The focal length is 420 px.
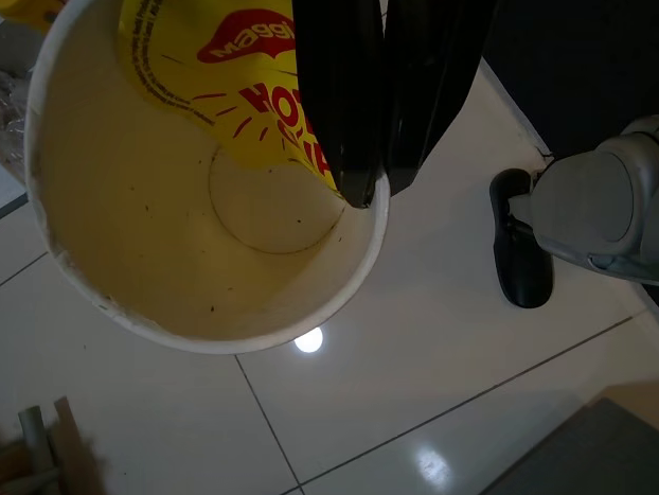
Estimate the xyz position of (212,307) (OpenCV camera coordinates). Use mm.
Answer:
(-34, 18, 122)

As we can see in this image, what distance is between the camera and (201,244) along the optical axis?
0.157 m

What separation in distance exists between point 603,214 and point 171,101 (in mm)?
275

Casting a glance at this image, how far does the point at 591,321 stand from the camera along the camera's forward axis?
1.784 ft

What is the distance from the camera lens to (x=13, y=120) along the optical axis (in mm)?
578

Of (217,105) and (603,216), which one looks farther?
(603,216)

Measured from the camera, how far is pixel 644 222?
243 mm

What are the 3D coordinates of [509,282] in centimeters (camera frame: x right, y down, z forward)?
(24.0, 4.7, 55.9)

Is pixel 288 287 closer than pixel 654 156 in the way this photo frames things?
Yes

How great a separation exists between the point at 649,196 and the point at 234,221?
0.768ft

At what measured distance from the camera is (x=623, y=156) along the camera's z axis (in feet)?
0.840

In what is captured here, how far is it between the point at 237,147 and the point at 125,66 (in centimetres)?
5.9

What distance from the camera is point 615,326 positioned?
540mm

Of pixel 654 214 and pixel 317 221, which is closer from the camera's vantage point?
pixel 317 221

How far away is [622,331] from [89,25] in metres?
0.643

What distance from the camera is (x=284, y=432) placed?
598mm

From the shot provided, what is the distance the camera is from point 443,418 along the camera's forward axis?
0.559m
